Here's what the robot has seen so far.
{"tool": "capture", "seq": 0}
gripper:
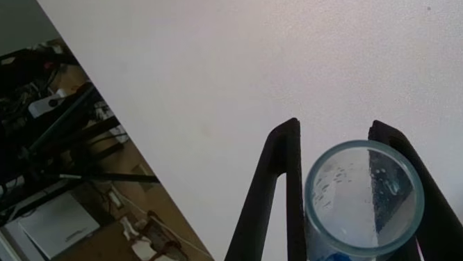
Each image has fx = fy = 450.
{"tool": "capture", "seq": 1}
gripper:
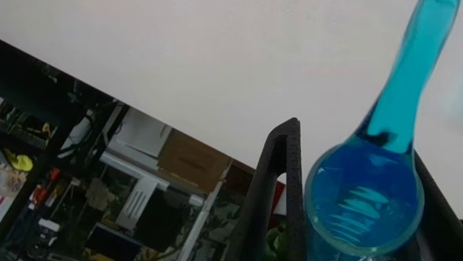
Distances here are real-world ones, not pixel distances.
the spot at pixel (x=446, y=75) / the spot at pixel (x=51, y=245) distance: 2.67 m.
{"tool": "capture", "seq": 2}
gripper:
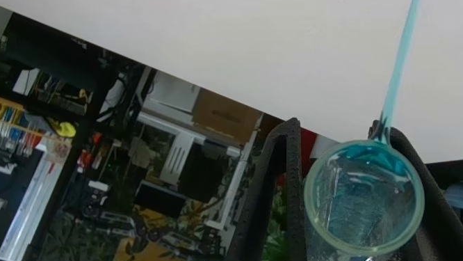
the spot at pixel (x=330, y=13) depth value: 0.23 m.
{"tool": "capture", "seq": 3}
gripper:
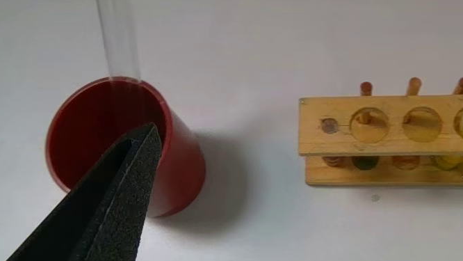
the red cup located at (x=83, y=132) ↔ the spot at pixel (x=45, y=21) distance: 0.19 m.
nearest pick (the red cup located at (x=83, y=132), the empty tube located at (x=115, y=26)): The empty tube.
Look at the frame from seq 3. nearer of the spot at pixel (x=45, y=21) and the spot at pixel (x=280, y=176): The spot at pixel (x=280, y=176).
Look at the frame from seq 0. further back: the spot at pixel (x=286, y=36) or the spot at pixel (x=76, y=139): The spot at pixel (x=76, y=139).
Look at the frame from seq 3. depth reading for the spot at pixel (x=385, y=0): 0.39 m.
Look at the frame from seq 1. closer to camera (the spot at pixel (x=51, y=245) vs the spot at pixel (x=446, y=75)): The spot at pixel (x=446, y=75).
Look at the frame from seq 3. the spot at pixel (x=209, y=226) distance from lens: 0.35 m.
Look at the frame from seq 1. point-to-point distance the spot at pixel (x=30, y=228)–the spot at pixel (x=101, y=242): 0.39 m.
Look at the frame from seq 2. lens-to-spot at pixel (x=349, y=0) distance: 0.21 m.
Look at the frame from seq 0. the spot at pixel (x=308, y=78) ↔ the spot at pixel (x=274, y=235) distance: 0.15 m.
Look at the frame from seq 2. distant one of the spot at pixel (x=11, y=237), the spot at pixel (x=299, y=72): The spot at pixel (x=11, y=237).
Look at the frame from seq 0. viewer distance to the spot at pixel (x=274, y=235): 0.37 m.
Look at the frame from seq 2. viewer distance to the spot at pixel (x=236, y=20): 0.29 m.
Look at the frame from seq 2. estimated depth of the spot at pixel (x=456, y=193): 1.81 m.
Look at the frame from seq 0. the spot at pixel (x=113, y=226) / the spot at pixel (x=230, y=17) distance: 2.27 m.
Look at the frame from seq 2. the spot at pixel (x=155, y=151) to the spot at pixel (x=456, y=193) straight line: 1.80 m.
